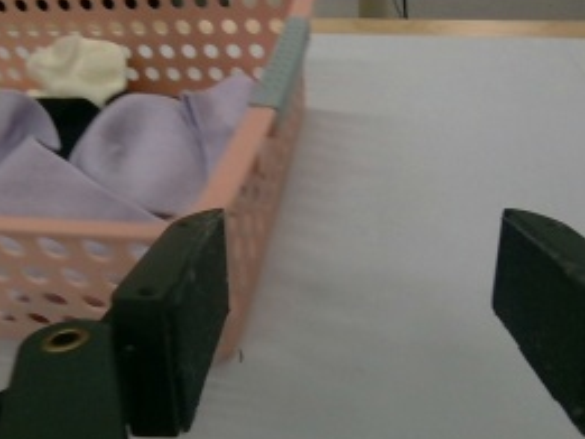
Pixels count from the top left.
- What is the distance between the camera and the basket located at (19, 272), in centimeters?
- The basket located at (19, 272) sits about 17.9 centimeters away.
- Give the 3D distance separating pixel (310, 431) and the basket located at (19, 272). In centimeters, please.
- That's roughly 11.8 centimeters.
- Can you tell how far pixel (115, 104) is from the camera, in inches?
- 10.5 inches from the camera.
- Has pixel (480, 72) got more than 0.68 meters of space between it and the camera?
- No.
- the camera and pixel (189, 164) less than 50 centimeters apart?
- Yes.
